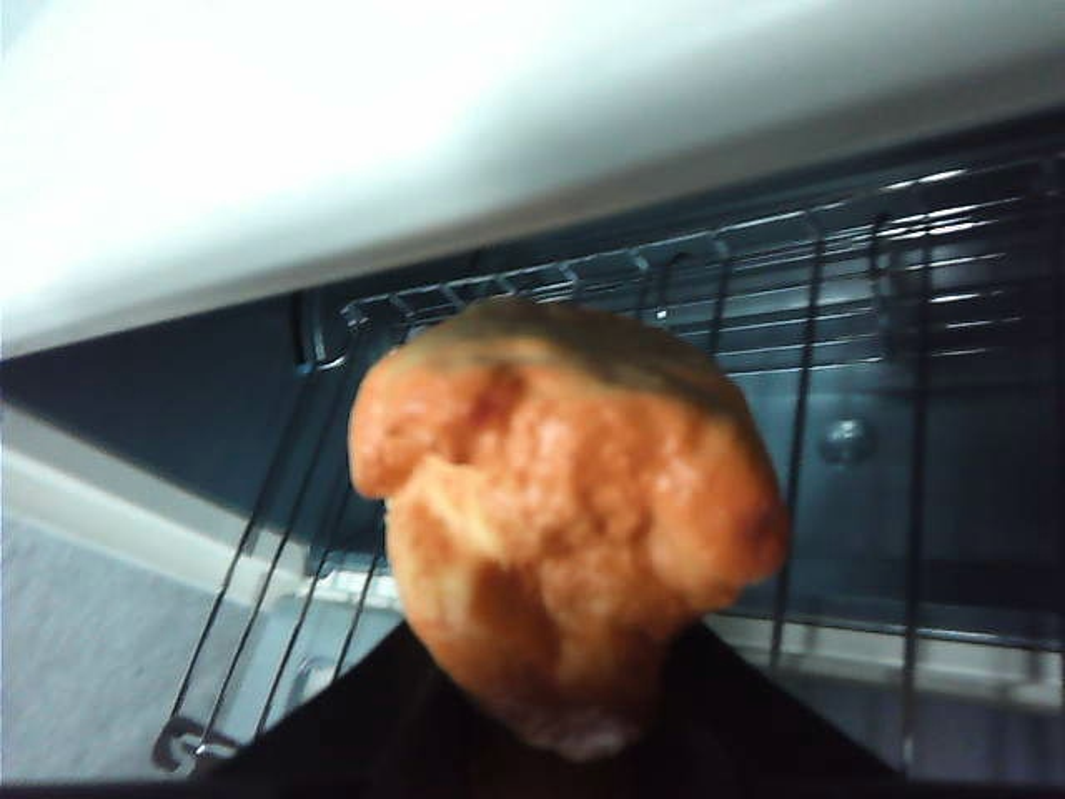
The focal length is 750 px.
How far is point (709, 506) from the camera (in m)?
0.07
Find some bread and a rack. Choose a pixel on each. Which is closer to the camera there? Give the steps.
Bread: at (566, 533), depth ≈ 7.5 cm
Rack: at (832, 333), depth ≈ 22.4 cm
Compare the depths: 7.5 < 22.4
Closer to the camera: bread
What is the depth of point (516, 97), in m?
0.07
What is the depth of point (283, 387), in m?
0.28
